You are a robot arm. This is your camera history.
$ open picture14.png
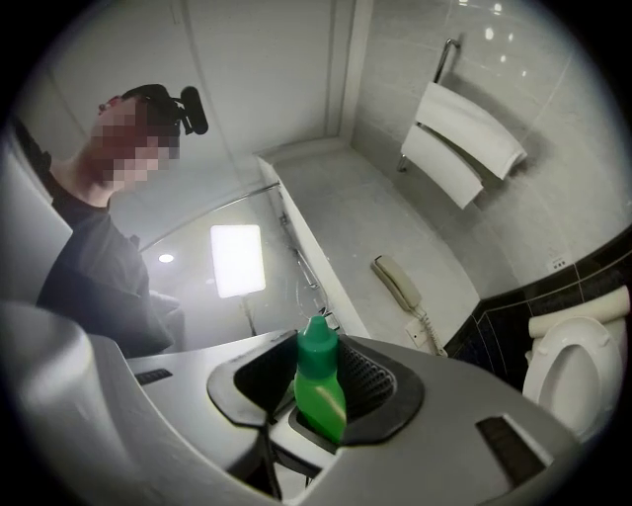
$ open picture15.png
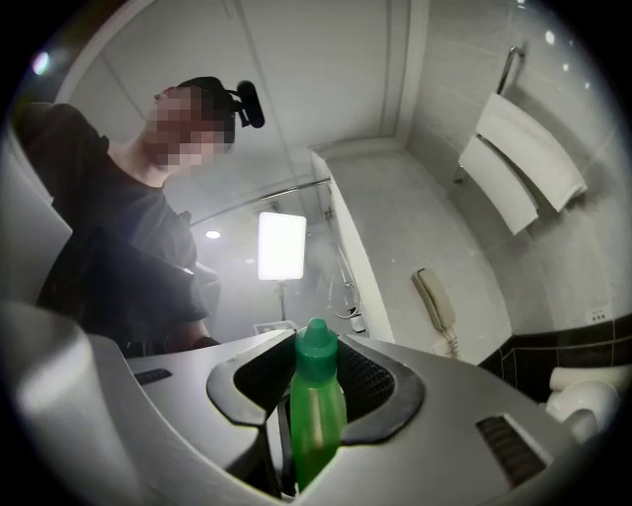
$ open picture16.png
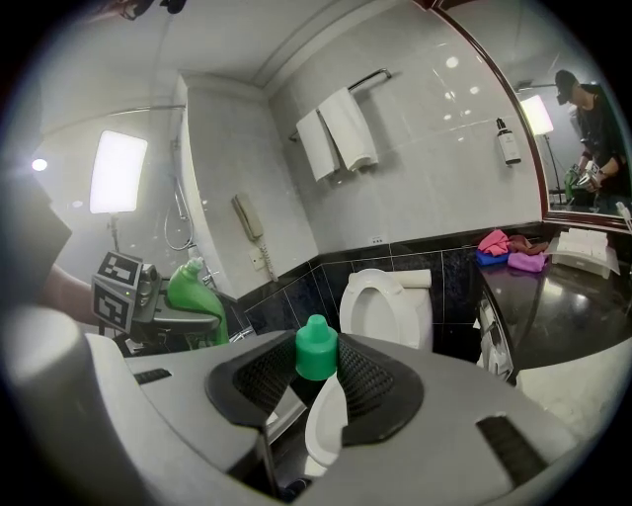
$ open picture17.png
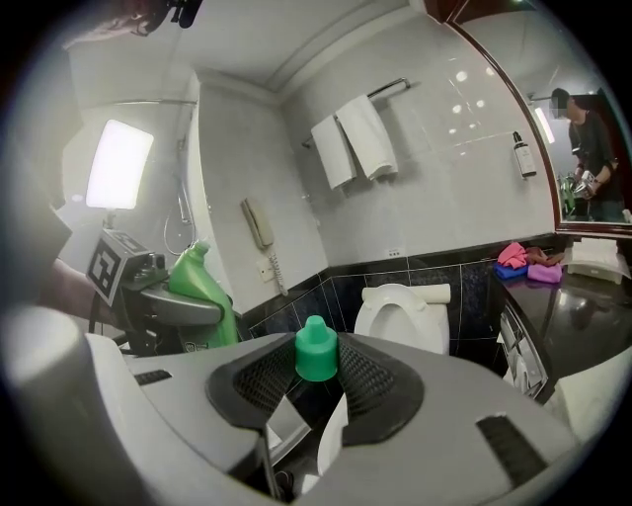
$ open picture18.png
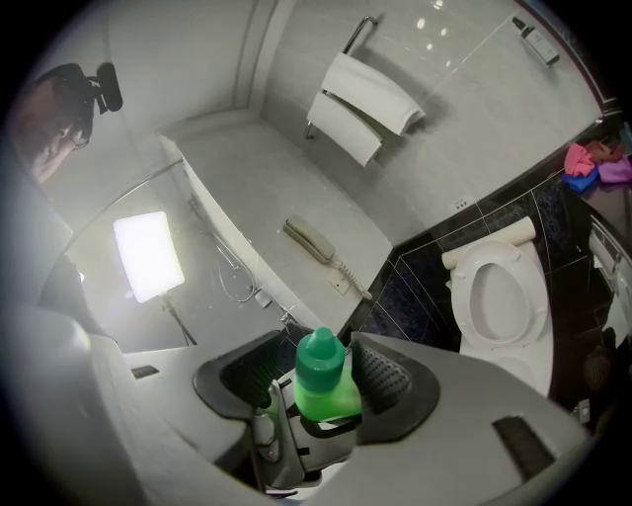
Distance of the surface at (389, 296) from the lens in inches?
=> About 26.0 in.
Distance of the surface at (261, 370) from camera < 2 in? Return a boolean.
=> False
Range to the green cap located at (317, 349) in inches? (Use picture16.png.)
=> About 3.8 in.
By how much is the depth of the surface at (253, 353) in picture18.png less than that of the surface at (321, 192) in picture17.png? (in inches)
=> 29.8 in.
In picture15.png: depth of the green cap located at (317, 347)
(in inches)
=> About 3.6 in.
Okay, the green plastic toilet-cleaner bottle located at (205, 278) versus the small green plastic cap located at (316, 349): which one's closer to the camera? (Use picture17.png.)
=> The small green plastic cap.
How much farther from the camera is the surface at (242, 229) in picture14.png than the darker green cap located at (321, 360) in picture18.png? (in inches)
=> 29.4 in.
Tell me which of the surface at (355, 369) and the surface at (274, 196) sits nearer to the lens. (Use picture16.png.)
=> The surface at (355, 369).
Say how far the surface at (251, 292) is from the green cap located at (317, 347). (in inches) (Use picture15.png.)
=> About 58.0 in.
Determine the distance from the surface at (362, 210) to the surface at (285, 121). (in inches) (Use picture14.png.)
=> About 26.3 in.
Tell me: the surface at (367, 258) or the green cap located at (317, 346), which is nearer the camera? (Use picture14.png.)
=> The green cap located at (317, 346).
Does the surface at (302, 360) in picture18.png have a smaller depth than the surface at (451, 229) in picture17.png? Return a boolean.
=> True
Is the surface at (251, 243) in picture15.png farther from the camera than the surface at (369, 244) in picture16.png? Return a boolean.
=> True
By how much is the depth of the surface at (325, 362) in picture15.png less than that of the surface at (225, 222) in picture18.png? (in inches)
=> 18.4 in.
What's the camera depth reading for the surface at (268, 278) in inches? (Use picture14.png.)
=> About 43.5 in.
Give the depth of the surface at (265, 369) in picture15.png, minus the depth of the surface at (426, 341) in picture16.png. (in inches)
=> -18.5 in.
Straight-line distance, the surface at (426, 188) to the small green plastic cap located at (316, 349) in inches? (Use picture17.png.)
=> About 27.2 in.
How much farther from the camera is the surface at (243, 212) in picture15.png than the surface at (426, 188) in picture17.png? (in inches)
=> 28.1 in.
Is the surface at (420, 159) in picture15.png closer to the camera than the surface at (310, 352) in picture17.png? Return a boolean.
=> False
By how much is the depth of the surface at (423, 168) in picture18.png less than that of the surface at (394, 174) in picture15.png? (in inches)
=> 9.9 in.
